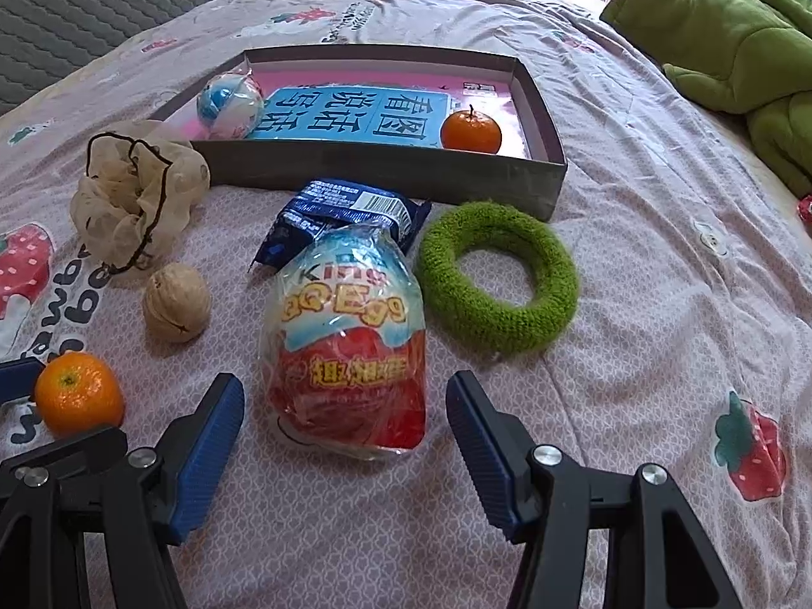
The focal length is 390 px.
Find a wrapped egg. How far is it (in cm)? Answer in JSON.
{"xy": [345, 341], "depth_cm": 10.4}
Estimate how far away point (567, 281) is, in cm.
13.9
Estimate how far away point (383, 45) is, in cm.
35.0
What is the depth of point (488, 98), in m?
0.308
